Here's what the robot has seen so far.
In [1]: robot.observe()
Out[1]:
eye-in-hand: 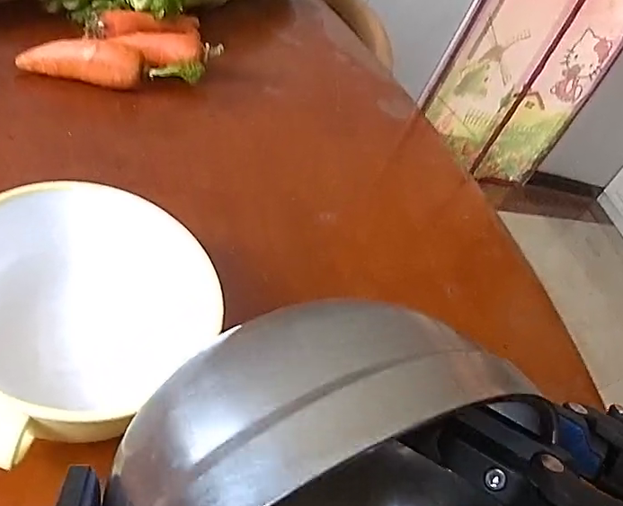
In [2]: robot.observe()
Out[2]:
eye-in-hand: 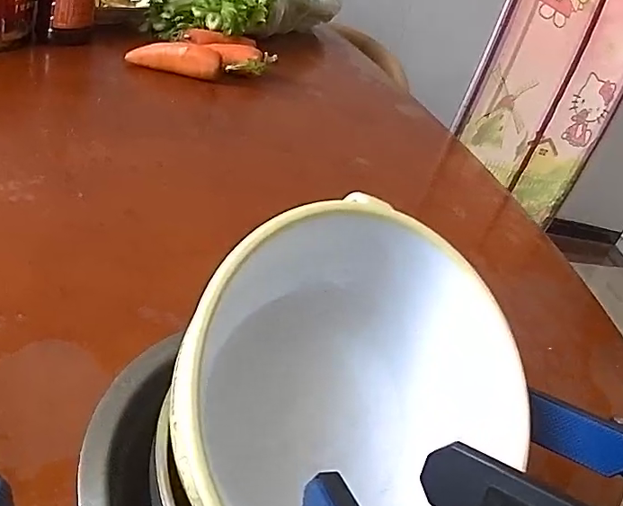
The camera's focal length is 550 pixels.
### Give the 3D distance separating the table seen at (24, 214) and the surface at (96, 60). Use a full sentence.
In the real scene, the table seen at (24, 214) and the surface at (96, 60) are separated by 0.270 metres, point to point.

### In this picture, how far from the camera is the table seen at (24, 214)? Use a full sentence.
The photo places the table seen at (24, 214) at a depth of 0.280 metres.

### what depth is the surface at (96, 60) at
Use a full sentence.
Seen from the camera, the surface at (96, 60) lies at a depth of 0.488 metres.

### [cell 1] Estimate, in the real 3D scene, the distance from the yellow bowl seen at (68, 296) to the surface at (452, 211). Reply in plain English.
Straight-line distance, the yellow bowl seen at (68, 296) to the surface at (452, 211): 0.312 metres.

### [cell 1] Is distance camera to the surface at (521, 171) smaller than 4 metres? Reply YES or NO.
YES.

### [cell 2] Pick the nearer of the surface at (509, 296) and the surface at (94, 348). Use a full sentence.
Of the surface at (509, 296) and the surface at (94, 348), the camera is closer to the surface at (94, 348).

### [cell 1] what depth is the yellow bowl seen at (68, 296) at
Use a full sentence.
Looking through the camera, the yellow bowl seen at (68, 296) is about 0.225 metres away.

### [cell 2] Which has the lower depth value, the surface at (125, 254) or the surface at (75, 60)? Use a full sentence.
From the camera's viewpoint, the closer of the surface at (125, 254) and the surface at (75, 60) is the surface at (125, 254).

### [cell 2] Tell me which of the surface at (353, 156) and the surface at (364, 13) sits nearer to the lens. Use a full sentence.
The surface at (353, 156) and the surface at (364, 13) differ in depth, and the closer of them is the surface at (353, 156).

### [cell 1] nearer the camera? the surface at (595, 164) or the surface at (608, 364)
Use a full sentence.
Between the surface at (608, 364) and the surface at (595, 164), the nearer to the camera turns out to be the surface at (608, 364).

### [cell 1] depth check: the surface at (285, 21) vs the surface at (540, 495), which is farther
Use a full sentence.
Between the surface at (285, 21) and the surface at (540, 495), the more distant from the lens is the surface at (285, 21).

